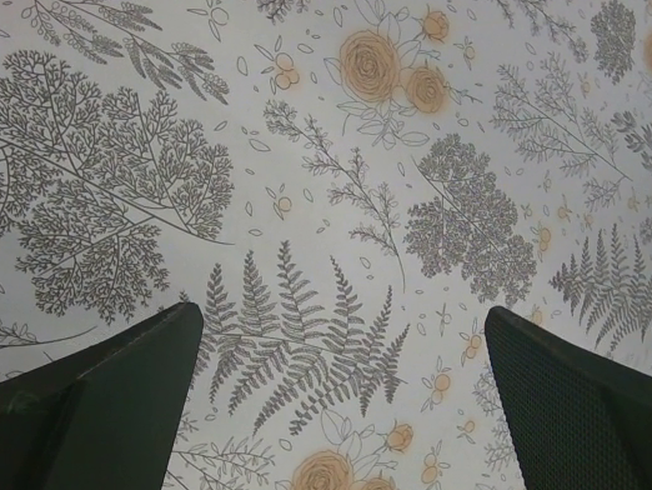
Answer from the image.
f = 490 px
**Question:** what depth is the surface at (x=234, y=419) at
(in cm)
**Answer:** 24.8 centimeters

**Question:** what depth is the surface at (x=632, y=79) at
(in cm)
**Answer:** 38.6 centimeters

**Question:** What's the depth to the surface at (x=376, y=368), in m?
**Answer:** 0.286 meters

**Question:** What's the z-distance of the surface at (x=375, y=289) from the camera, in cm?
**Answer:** 28.3 centimeters

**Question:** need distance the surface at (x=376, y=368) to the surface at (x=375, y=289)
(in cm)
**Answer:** 4.7 centimeters

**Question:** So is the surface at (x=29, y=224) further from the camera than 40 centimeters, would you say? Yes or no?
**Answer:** No

